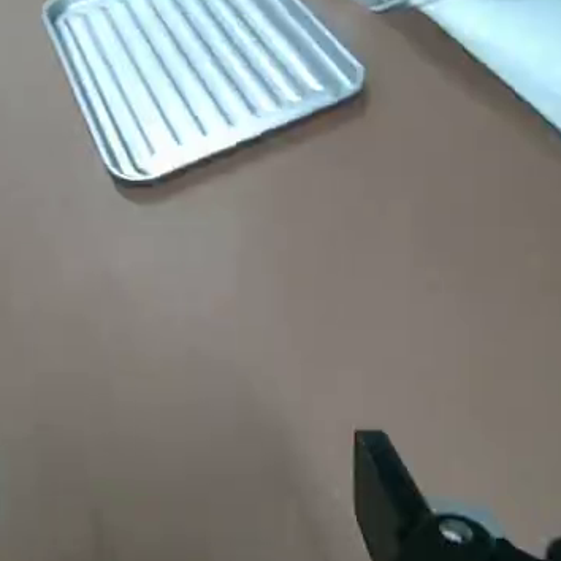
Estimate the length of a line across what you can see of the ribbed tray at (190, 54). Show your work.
True size ~ 19.8 cm
Edges: (78, 98), (302, 4)
Size in the image = sqrt((302 - 78)**2 + (98 - 4)**2) = 243 px
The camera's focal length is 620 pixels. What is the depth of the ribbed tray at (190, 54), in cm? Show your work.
Depth = focal length * true size / size in the image = 620 * 19.8 / 243 = 50.5 cm
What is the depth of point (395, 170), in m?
0.402
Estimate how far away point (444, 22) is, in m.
0.483
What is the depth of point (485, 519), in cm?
27.6
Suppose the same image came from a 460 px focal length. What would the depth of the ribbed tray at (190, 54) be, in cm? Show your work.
Depth = focal length * true size / size in the image = 460 * 19.8 / 243 = 37.5 cm
